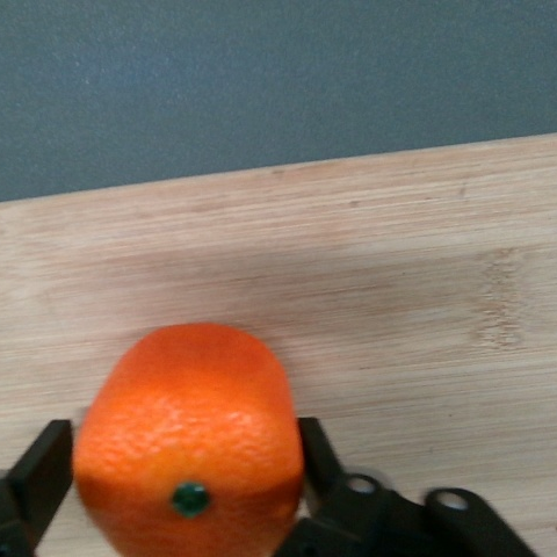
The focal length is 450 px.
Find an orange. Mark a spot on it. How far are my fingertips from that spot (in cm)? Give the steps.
Where the fingertips would meet: at (185, 453), depth ≈ 16.4 cm
Orange: at (188, 453), depth ≈ 10.7 cm
Forward = object depth - fingertip depth = 10.7 - 16.4 = -5.7 cm
Right of the fingertips ≈ 0.4 cm
Down from the fingertips ≈ -2.2 cm
Total distance = √(forward² + right² + down²) = √((-5.7)² + 0.4² + (-2.2)²) = 6.1 cm
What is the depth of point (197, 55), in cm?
15.0
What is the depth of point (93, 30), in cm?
14.8
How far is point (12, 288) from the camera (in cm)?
15.5
